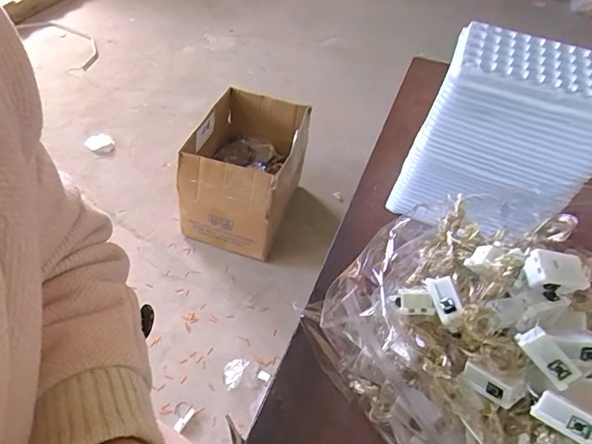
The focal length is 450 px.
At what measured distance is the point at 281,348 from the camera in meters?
1.13

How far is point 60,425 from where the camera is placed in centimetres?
22.9

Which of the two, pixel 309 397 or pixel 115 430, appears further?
pixel 309 397

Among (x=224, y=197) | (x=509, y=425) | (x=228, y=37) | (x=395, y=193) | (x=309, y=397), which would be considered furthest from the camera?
(x=228, y=37)

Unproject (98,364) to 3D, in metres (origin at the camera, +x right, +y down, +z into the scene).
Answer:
(-0.120, 0.086, 0.260)

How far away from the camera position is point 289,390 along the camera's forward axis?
0.33m

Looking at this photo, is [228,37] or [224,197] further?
[228,37]

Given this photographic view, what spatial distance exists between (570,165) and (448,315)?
0.20 metres

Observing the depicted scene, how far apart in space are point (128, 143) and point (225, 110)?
459 mm

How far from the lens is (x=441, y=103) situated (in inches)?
15.01

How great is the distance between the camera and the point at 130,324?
11.81 inches

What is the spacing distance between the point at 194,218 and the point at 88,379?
3.321 ft

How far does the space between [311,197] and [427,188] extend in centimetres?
106.9

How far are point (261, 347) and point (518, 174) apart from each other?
85.8 cm

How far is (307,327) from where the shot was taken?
1.191 feet

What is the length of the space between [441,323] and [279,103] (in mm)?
1183

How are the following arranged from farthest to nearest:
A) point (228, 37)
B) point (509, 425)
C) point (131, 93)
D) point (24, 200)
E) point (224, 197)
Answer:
point (228, 37) → point (131, 93) → point (224, 197) → point (509, 425) → point (24, 200)

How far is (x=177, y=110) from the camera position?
1.79 meters

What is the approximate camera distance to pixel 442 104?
0.38 m

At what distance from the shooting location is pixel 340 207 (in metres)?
1.57

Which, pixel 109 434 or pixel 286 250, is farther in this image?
pixel 286 250

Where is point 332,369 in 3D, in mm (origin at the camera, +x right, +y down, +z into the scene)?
(27, 113, 346)

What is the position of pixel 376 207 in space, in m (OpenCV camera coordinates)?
(0.082, -0.016, 0.480)
